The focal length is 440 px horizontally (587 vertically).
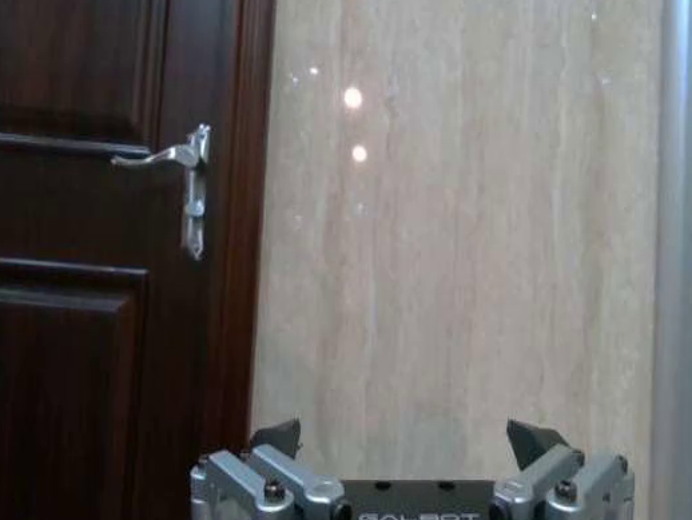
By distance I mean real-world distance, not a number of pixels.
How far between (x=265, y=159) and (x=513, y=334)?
34.9cm

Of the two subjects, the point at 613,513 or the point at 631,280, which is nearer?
the point at 613,513

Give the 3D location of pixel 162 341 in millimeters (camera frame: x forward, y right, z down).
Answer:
(645, -265, 89)

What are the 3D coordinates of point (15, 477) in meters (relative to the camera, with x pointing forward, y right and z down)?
(0.642, -0.470, 0.234)

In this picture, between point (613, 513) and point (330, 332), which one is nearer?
point (613, 513)

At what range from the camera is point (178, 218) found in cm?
65.8

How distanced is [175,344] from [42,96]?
342 mm

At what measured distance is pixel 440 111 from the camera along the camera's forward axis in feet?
1.82

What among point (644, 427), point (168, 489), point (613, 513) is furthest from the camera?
point (168, 489)

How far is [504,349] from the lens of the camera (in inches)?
20.54

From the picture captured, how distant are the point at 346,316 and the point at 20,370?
489mm

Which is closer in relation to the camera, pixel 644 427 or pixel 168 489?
pixel 644 427

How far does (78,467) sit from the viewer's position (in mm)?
638

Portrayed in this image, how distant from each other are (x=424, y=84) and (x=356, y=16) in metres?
0.11

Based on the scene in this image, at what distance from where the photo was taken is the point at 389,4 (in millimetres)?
569

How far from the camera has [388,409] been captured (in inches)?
20.56

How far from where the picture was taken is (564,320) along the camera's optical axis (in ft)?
1.71

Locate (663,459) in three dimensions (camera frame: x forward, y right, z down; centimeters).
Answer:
(48.0, 38.6, 18.1)

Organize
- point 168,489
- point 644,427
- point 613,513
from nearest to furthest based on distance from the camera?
point 613,513
point 644,427
point 168,489

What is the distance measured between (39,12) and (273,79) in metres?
0.40

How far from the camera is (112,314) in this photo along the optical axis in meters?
0.65

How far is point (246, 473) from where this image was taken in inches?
5.57

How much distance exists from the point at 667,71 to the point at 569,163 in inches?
6.35
